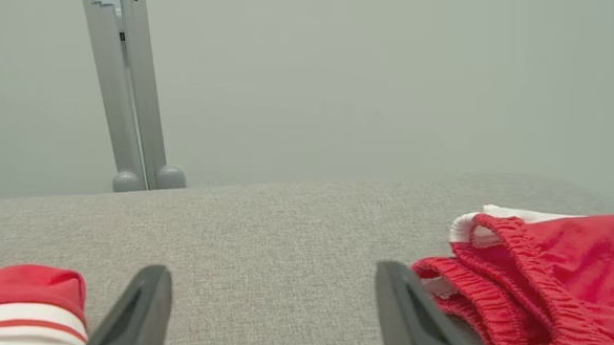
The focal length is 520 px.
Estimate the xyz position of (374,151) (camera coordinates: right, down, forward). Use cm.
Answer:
(9.8, -2.9, 79.8)

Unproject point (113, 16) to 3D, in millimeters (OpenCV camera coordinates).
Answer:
(-239, -193, 642)

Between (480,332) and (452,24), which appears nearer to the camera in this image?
(480,332)

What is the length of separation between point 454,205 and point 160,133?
0.46 m

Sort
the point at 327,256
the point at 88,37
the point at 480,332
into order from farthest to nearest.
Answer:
the point at 88,37 > the point at 327,256 > the point at 480,332

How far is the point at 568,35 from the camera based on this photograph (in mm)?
781

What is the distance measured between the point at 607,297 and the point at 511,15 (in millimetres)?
567

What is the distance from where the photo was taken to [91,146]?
70.4 centimetres

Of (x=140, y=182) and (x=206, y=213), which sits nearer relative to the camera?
(x=206, y=213)

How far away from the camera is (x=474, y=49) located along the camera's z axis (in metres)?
0.76

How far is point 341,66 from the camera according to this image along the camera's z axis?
0.73 metres

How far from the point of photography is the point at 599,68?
815mm

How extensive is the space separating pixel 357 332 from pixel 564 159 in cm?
73.2

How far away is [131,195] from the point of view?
1.284 feet

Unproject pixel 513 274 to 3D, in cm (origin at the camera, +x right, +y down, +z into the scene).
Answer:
(9.7, 4.8, 25.0)

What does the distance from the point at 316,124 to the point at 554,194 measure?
38.7 centimetres

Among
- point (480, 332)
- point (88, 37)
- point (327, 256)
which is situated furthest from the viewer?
point (88, 37)

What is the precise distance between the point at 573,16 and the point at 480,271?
0.64 meters

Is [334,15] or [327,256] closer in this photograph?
[327,256]

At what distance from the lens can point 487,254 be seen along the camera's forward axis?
26.8 cm

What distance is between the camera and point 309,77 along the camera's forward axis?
0.73 meters

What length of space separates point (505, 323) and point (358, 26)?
21.49 inches

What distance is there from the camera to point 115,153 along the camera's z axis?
715 millimetres
